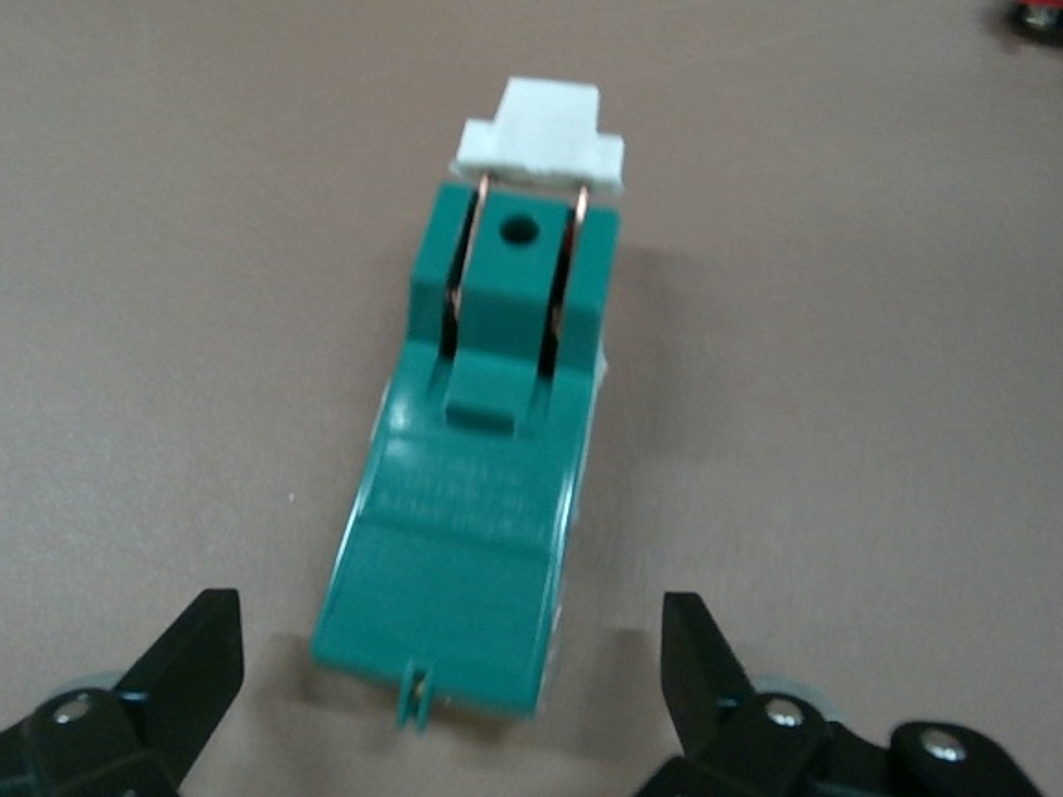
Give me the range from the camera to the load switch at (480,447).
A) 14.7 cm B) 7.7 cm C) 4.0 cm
A
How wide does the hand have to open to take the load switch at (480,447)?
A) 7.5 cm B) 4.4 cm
B
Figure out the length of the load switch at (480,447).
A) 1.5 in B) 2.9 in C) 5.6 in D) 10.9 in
C
